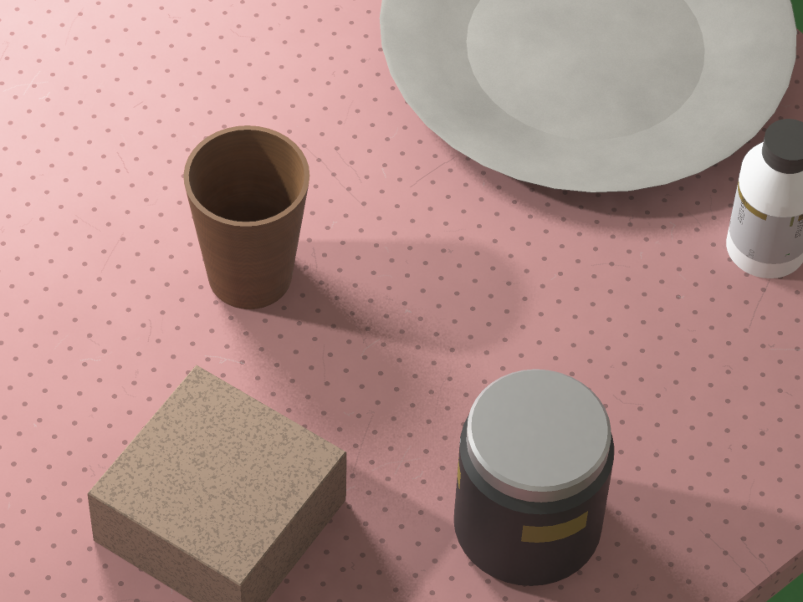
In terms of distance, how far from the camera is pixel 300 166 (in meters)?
1.598

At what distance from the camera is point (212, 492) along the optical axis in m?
1.521

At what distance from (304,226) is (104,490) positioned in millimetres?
247

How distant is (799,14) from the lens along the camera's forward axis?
3007mm

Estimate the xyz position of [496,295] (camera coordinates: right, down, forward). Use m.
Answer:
(0.056, -0.003, 1.664)

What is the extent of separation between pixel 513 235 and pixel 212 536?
300 mm

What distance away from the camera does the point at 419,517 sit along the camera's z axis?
5.173 ft

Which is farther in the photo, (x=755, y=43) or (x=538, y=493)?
(x=755, y=43)

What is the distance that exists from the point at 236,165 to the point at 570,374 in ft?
0.751

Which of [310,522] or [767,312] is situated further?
[767,312]

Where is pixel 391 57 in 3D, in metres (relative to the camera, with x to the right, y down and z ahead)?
(-0.006, -0.151, 1.735)

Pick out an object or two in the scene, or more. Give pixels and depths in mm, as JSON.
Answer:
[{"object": "box", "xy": [217, 493], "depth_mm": 1521}, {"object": "cup", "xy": [248, 191], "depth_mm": 1645}]

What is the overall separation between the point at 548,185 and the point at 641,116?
0.310ft

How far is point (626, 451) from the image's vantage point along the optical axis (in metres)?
1.605

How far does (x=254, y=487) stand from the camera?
1.524 m

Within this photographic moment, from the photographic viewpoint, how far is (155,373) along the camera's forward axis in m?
1.627

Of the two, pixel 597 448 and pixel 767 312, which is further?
pixel 767 312

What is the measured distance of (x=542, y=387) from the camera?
150.4 cm
